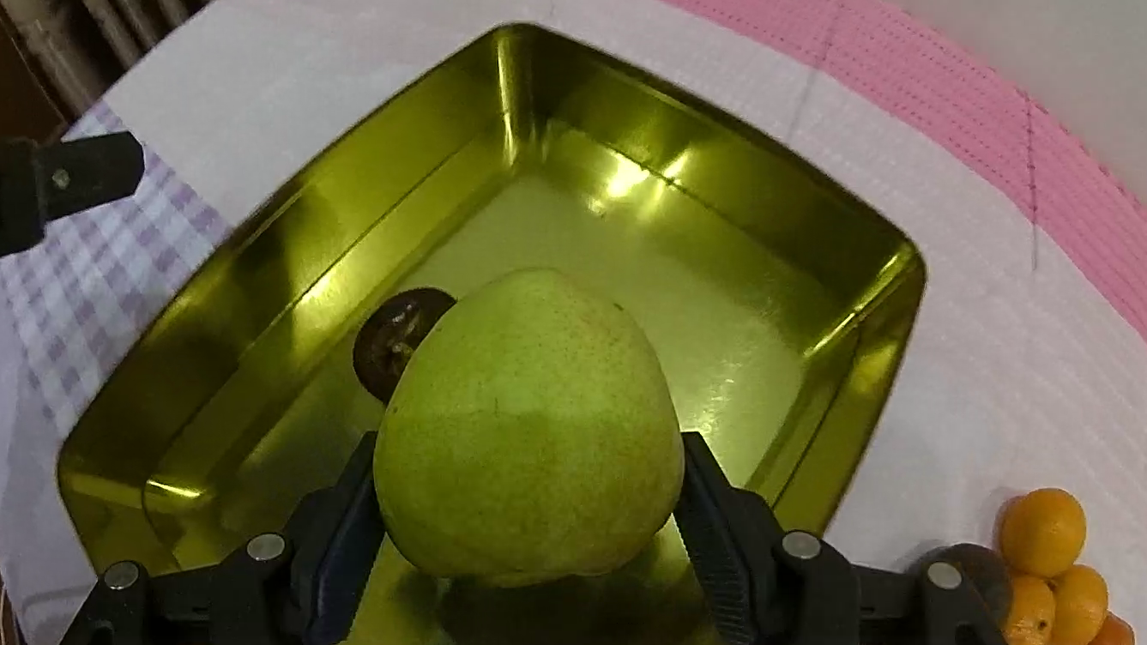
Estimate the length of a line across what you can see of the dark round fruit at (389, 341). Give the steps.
Physical span ≈ 3.6 cm
Opposite edges: (361, 384), (426, 287)
Span in pixels = sqrt((426 - 361)^2 + (384 - 287)^2) = 117 px
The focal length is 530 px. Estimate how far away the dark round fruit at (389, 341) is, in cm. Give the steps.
Depth = focal length * physical span / span in pixels = 530 * 3.6 / 117 = 16.3 cm
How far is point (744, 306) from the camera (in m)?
0.178
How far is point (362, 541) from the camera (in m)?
0.084
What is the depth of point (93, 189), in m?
0.101
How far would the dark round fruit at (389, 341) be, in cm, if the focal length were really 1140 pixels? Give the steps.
Depth = focal length * physical span / span in pixels = 1140 * 3.6 / 117 = 35.1 cm
